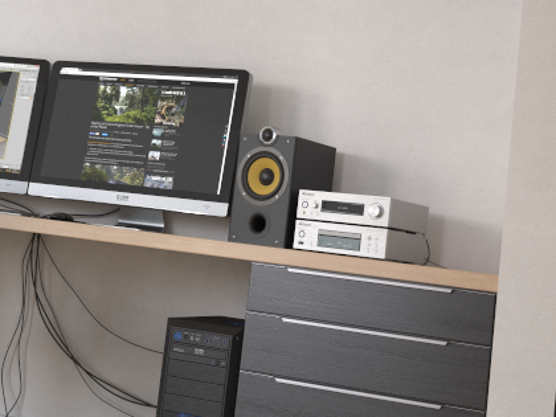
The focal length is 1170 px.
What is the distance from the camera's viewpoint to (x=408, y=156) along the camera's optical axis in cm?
362

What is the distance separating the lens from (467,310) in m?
2.95

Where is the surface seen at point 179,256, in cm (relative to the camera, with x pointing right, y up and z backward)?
(-32, -15, -379)

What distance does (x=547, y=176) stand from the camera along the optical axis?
292cm

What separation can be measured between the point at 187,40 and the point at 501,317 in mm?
1476

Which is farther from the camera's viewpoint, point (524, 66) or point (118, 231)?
point (118, 231)

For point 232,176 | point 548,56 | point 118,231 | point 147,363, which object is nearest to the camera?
point 548,56

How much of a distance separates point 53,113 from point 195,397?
3.84 feet

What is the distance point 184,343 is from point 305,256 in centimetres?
52

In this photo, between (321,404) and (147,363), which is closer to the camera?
(321,404)

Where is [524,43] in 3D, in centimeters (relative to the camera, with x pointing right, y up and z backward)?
(61, 41, -295)

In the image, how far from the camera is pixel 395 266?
301cm

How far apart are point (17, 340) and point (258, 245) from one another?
1212mm

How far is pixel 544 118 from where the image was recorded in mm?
2930

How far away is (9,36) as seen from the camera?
4.02m

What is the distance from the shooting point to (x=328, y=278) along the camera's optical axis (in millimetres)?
3049

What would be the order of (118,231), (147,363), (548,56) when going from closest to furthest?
(548,56)
(118,231)
(147,363)

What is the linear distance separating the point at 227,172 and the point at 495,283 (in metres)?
0.97

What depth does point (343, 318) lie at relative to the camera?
303cm

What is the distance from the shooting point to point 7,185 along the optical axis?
3.82 m

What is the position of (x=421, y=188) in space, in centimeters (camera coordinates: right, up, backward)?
(43, 6, -360)

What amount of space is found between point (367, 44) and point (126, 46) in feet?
2.68

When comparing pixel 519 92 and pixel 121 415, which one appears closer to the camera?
pixel 519 92
